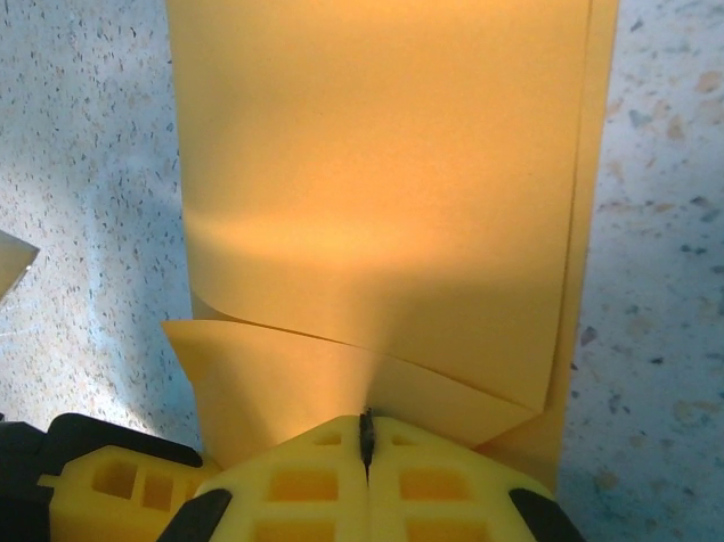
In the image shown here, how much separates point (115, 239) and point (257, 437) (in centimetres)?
8.9

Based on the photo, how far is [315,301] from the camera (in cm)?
9.8

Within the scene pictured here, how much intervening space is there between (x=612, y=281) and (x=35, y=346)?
27.6 centimetres

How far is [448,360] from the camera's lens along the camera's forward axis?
0.08 metres

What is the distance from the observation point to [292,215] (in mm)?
98

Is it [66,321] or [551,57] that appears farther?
[66,321]

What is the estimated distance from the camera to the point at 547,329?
0.225 ft

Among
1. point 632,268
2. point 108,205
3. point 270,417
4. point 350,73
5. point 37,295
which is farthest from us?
point 37,295

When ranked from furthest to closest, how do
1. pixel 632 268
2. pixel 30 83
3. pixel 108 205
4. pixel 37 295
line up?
1. pixel 37 295
2. pixel 30 83
3. pixel 108 205
4. pixel 632 268

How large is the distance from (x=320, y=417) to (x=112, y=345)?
4.43 inches

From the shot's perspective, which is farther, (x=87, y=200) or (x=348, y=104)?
(x=87, y=200)

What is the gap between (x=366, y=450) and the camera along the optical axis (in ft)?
0.24

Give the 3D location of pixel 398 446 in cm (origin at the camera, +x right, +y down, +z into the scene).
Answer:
(0.6, 3.0, 7.5)

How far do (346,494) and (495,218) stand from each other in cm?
4.7

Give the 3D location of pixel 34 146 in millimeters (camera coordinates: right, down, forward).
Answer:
(-141, -54, 191)

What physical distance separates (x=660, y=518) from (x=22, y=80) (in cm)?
25.2

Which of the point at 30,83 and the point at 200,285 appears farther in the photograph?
the point at 30,83

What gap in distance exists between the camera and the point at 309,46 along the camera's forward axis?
0.09 metres

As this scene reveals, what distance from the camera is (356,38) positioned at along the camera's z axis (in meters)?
0.08

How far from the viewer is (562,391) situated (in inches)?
2.70

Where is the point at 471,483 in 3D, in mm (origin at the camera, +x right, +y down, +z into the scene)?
(16, 31, 65)

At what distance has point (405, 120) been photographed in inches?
3.04

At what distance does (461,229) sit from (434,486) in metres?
0.04
